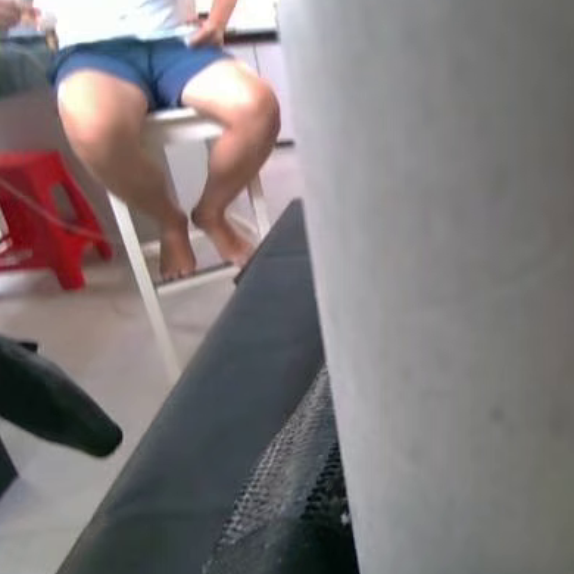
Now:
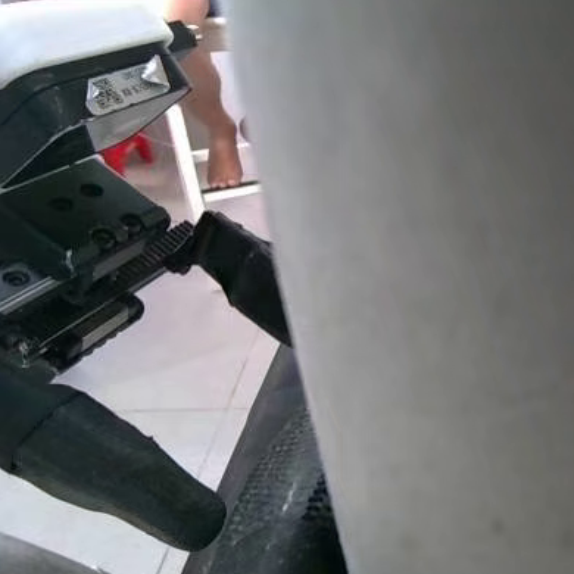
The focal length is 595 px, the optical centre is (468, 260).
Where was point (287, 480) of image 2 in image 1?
on the gripper
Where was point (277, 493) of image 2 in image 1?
on the gripper
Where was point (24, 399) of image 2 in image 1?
out of view
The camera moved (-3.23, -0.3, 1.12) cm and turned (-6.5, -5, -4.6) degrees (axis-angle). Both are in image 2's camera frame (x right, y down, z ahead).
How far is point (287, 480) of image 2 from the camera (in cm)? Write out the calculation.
Match in image 1: it moves with the camera, so can't triangulate
Depth ≈ 6.5 cm
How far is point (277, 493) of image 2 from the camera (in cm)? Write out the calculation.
Match in image 1: it moves with the camera, so can't triangulate
Depth ≈ 6.4 cm
